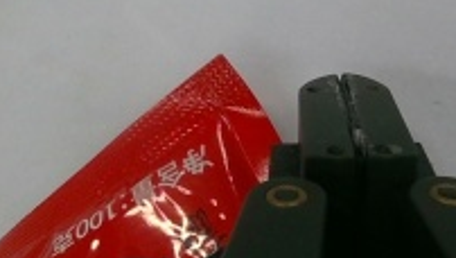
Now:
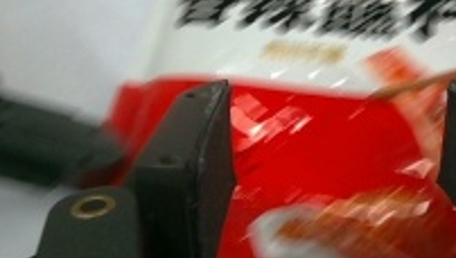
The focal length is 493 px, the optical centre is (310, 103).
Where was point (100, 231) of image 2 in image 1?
on the gripper
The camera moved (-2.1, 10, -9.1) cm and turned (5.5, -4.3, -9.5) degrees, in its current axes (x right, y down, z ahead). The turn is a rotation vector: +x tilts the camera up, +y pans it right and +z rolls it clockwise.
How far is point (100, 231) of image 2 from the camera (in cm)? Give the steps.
Same point in image 1: it moves with the camera, so can't triangulate
Depth ~ 6.3 cm
